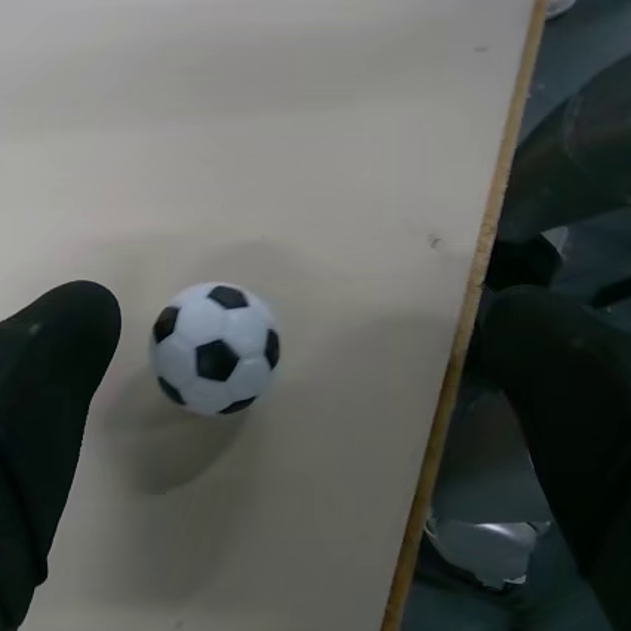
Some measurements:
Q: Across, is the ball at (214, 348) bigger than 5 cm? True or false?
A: False.
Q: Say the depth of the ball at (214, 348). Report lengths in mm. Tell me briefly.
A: The ball at (214, 348) has a depth from the camera of 101 mm.
